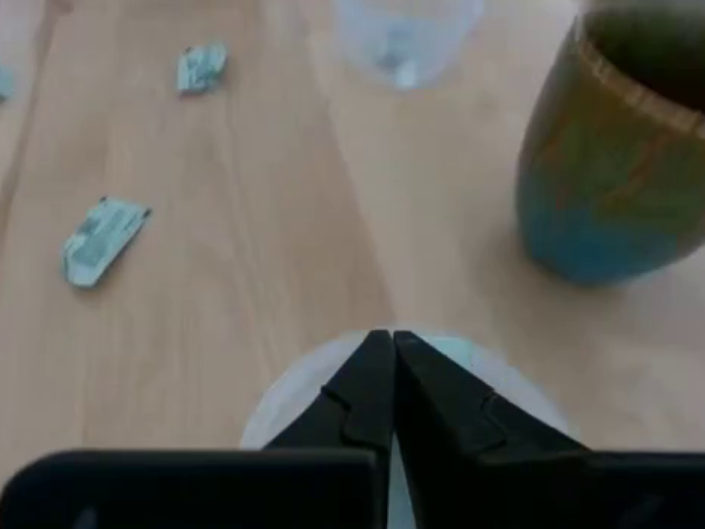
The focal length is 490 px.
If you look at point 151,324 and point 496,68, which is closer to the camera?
point 151,324

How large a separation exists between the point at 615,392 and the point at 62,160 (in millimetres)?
317

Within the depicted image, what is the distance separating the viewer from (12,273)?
0.23m

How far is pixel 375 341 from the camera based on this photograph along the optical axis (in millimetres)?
99

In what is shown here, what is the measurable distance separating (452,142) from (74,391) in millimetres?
254

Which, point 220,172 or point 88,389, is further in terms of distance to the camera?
point 220,172

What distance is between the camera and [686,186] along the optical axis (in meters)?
0.17

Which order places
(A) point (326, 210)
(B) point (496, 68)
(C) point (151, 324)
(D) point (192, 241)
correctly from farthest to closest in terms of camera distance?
(B) point (496, 68) → (A) point (326, 210) → (D) point (192, 241) → (C) point (151, 324)

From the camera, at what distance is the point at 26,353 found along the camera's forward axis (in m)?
0.21

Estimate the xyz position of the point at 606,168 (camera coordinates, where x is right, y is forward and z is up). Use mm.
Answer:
(96, 187, 36)

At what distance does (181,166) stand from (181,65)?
0.10 m

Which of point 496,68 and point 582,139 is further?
point 496,68

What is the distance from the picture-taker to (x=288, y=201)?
0.28 meters

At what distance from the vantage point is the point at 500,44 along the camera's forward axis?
1.316 ft

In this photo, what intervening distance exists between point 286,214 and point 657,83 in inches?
7.68

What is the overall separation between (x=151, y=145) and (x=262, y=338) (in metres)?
0.15

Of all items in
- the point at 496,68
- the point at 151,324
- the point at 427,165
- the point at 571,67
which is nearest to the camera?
the point at 571,67

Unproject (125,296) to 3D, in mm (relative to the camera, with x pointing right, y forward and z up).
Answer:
(-108, 230, -15)

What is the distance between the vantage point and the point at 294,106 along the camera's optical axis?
0.33m

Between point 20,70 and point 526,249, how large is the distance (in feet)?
1.15

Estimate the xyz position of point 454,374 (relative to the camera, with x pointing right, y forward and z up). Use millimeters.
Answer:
(17, 82, -18)

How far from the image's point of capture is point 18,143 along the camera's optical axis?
0.28m

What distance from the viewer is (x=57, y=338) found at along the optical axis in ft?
0.70
